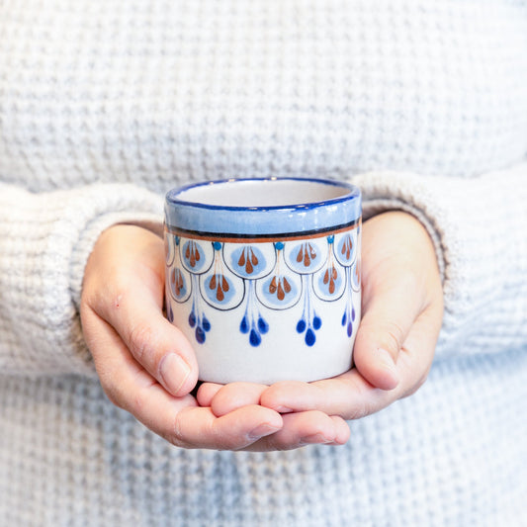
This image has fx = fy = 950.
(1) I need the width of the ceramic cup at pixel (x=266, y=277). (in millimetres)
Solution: 88 mm
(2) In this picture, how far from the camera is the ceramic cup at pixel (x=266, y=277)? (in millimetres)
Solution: 402 mm
